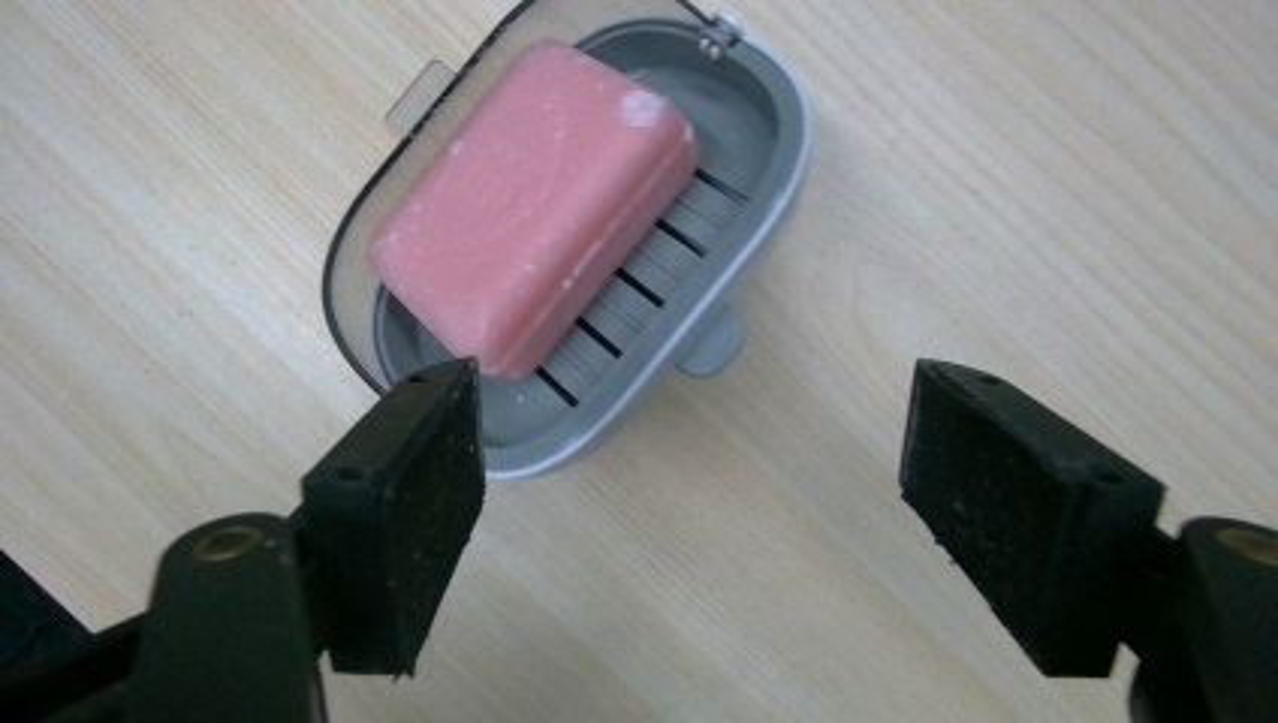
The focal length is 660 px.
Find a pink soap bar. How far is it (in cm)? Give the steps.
Position in the image: (553, 182)
Endpoints: (431, 331), (631, 82)
Size in the image = √((631 - 431)² + (331 - 82)²) = 319 px
Real size ≈ 7.6 cm
Depth = focal length · real size / size in the image = 660 · 7.6 / 319 = 15.7 cm
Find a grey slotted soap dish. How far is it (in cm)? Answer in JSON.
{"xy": [658, 323], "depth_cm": 16.7}
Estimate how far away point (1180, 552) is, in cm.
6.4
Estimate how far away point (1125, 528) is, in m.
0.07
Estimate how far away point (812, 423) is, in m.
0.21
